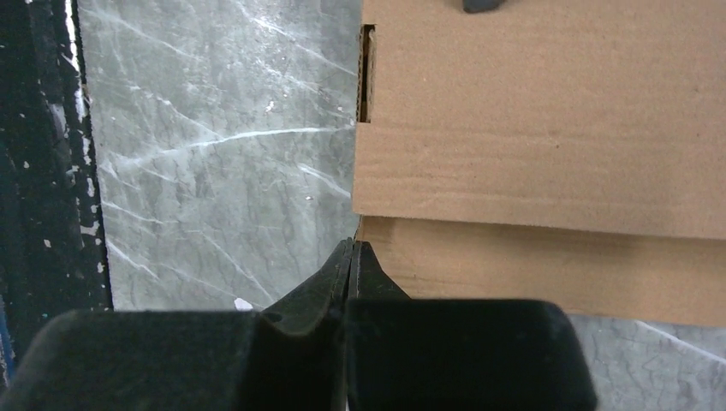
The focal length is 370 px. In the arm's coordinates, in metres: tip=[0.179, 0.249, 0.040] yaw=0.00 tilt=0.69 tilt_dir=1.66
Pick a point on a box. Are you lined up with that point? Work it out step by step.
Box: pixel (540, 179)
Going straight down, the gripper lands at: (361, 234)
Offset right in the picture ~ 0.062 m
Offset up in the picture ~ 0.032 m
Picture right, in the arm's axes = (cos(yaw), sin(yaw)) = (cos(0.00), sin(0.00)) = (1.000, 0.000)
Picture up, in the arm's axes = (-sin(yaw), cos(yaw)) = (0.000, 1.000)
Move = offset right * picture right + offset up * picture up = 0.062 * (1.000, 0.000) + 0.032 * (0.000, 1.000) = (0.062, 0.032) m
Target = tip + move = (0.179, 0.249) + (0.062, 0.032) = (0.241, 0.281) m
Length of the move = sqrt(0.062**2 + 0.032**2) = 0.070 m
Lined up (within 0.02 m)? 0.070 >= 0.02, so no
